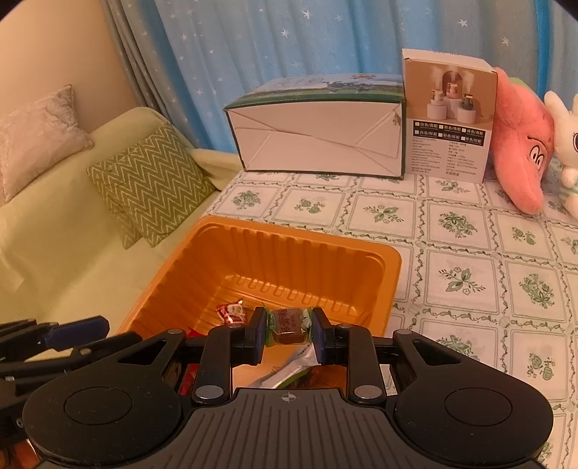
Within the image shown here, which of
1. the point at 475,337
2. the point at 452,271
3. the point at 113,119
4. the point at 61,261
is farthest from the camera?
the point at 113,119

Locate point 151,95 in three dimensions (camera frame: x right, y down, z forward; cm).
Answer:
(-67.1, -76.1, 104.7)

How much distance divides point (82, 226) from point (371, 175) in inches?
42.12

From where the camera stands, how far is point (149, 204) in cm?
90.6

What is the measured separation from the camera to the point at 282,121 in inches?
14.72

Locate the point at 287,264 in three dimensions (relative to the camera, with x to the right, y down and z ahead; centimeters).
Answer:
(-0.1, 1.5, 26.4)

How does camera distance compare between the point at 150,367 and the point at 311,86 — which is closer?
the point at 150,367

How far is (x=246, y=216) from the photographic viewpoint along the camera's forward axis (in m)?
0.379

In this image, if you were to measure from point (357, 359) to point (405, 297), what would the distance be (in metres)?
0.199

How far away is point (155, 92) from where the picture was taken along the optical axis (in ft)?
3.286

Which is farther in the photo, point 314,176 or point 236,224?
point 314,176

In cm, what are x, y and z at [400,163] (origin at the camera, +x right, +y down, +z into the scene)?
(16.1, -12.4, 35.2)

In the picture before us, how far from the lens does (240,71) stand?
0.774 metres

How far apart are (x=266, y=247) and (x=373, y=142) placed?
22.0 cm

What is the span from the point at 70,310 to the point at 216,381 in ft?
3.665

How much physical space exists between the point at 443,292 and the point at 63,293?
127.4 cm

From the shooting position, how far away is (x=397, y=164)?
1.164 feet

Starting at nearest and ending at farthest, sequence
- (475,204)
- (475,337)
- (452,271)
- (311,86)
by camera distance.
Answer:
(475,337)
(452,271)
(475,204)
(311,86)

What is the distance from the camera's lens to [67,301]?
0.817 metres

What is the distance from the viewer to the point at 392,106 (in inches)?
11.64

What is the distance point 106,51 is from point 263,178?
1287mm

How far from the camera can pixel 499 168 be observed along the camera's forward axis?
0.972 ft

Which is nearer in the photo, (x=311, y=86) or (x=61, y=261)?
(x=311, y=86)
